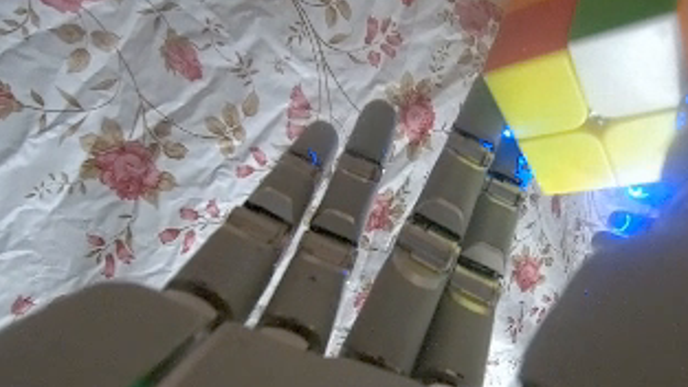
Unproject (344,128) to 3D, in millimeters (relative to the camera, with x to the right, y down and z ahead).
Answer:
(4, -70, 604)

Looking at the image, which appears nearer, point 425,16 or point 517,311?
point 425,16

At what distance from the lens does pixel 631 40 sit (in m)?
0.104

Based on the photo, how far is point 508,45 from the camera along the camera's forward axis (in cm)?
13.3

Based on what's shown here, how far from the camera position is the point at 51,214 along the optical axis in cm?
52.4

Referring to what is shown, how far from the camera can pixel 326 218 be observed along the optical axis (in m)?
0.128

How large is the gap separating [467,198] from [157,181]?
0.468 m

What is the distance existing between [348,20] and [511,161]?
0.480m

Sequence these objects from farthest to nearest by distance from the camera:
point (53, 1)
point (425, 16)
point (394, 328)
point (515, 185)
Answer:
point (425, 16), point (53, 1), point (515, 185), point (394, 328)

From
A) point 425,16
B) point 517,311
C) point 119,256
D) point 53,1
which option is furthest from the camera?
point 517,311

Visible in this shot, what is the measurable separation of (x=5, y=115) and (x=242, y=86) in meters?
0.208

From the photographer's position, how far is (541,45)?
4.81 inches

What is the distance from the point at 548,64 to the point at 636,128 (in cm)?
2.7

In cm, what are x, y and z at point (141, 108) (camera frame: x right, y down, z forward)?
(-19.7, -7.5, 53.4)

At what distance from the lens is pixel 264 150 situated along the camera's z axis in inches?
22.66

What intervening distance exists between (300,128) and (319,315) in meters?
0.491

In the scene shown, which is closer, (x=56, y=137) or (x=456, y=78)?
(x=56, y=137)

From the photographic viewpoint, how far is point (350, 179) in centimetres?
13.7

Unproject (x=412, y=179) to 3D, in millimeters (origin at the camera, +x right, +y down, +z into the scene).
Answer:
(93, -16, 645)

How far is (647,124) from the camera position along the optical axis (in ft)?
0.376

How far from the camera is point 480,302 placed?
4.83 inches

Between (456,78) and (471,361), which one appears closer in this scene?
(471,361)

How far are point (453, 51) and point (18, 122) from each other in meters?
0.476
